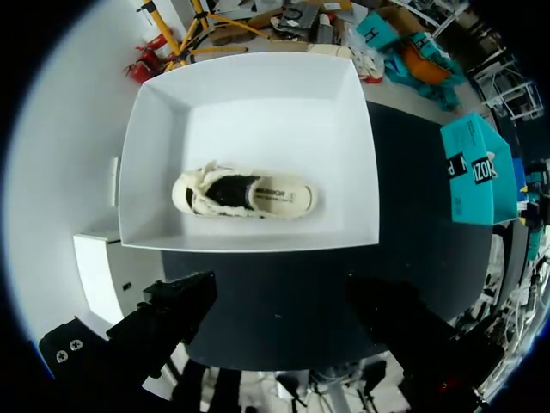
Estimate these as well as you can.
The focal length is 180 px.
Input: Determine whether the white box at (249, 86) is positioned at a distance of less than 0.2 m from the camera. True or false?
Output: False
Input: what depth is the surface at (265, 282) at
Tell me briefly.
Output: Close to 0.344 m.
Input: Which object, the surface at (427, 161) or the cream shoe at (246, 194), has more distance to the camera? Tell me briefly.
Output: The surface at (427, 161).
